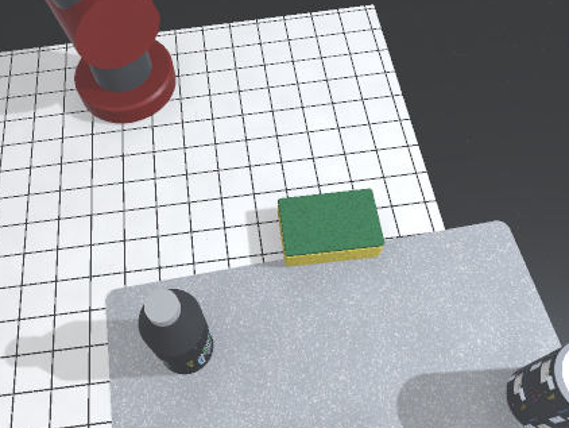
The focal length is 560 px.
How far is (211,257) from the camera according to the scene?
658mm

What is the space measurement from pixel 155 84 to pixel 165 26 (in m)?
1.077

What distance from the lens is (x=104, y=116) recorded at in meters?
0.729

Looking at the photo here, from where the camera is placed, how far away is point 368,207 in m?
0.647

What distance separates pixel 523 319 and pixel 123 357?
1.438 ft

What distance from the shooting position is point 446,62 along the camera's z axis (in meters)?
1.642

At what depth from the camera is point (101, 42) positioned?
613 millimetres

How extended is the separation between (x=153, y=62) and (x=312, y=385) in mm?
464

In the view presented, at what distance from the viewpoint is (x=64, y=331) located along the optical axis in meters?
0.616

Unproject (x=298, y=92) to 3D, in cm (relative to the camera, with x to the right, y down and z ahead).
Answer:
(1.9, -16.8, 76.8)

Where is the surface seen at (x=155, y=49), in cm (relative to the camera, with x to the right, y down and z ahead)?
(-17.9, -22.9, 75.6)

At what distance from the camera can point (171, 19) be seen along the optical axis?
1716mm

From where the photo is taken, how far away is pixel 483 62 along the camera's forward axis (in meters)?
1.642

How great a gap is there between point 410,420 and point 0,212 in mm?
538

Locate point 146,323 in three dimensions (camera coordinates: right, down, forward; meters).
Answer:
(-0.125, 0.098, 0.498)

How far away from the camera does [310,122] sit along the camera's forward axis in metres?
0.746
